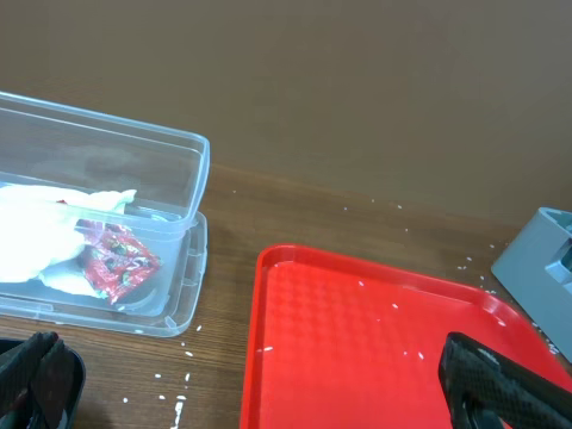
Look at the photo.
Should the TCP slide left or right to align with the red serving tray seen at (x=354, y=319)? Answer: For alignment with the red serving tray seen at (x=354, y=319), the direction of travel is right.
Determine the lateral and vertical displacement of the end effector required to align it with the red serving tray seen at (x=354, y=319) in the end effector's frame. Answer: To center the red serving tray seen at (x=354, y=319) on the tool axis, the gripper moves 95mm to the right and 180mm down.
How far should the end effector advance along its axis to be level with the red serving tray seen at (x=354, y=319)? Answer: Ignoring sideways offset, the red serving tray seen at (x=354, y=319) is ahead of the fingertips along the tool axis by 217mm.
